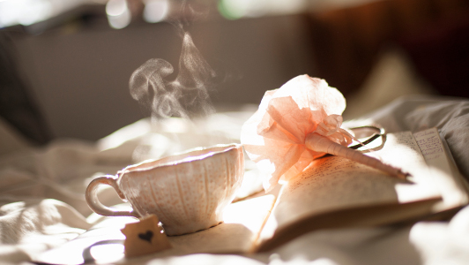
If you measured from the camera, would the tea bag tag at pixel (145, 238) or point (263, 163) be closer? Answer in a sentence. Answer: When the tea bag tag at pixel (145, 238) and point (263, 163) are compared by distance to the camera, the closer is the tea bag tag at pixel (145, 238).
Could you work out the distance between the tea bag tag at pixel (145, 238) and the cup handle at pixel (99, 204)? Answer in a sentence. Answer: The distance separating the tea bag tag at pixel (145, 238) and the cup handle at pixel (99, 204) is roughly 2.8 inches.
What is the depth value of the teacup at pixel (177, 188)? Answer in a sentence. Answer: The distance from the camera to the teacup at pixel (177, 188) comes out to 14.4 inches.
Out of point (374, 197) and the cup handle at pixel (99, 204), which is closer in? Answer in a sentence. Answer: Of the two, point (374, 197) and the cup handle at pixel (99, 204), the one nearest the camera is point (374, 197).
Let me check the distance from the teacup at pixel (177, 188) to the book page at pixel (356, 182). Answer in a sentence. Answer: The teacup at pixel (177, 188) and the book page at pixel (356, 182) sit about 4.9 inches from each other.
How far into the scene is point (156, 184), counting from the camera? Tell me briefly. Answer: In camera coordinates, point (156, 184) has a depth of 14.4 inches.
